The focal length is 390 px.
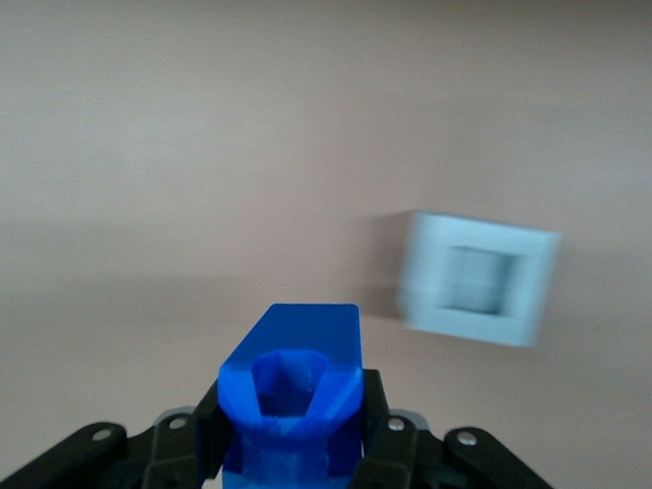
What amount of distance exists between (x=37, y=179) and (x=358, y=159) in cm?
31.2

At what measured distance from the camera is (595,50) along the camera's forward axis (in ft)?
1.124

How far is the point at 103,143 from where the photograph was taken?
37.1cm

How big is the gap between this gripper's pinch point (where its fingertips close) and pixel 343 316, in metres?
0.034

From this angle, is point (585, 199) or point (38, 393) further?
point (38, 393)

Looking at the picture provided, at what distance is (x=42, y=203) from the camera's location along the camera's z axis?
382 millimetres

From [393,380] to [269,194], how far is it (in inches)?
8.77

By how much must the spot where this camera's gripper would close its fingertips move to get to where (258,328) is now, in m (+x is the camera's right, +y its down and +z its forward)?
(-0.019, -0.020, 0.002)

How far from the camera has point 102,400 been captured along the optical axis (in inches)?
16.20

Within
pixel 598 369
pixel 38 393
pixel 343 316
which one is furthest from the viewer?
pixel 38 393

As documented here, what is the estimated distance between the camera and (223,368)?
12.4cm

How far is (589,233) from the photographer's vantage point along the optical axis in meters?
0.366

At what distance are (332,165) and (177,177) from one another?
0.486 ft

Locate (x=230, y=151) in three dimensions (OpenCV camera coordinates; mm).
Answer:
(-94, -88, 368)

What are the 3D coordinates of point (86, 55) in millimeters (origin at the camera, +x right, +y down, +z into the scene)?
(-226, -176, 360)

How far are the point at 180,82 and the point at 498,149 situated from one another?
299 millimetres

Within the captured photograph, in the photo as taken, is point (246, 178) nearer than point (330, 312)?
No

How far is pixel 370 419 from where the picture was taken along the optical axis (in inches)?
4.49

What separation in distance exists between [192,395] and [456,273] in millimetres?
296

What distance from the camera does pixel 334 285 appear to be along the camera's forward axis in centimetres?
38.3

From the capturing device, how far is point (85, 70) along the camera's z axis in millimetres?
362

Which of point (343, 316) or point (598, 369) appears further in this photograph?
point (598, 369)

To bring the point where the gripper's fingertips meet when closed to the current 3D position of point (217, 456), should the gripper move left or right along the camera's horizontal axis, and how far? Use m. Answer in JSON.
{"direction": "left", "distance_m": 0.024}

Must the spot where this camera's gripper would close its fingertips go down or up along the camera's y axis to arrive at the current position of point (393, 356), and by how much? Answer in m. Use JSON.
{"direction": "down", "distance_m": 0.058}

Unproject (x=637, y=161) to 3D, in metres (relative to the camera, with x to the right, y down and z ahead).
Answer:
(0.280, -0.076, 0.355)

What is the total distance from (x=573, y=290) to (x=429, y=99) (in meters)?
0.228

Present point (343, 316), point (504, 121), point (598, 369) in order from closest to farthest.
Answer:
point (343, 316) → point (504, 121) → point (598, 369)
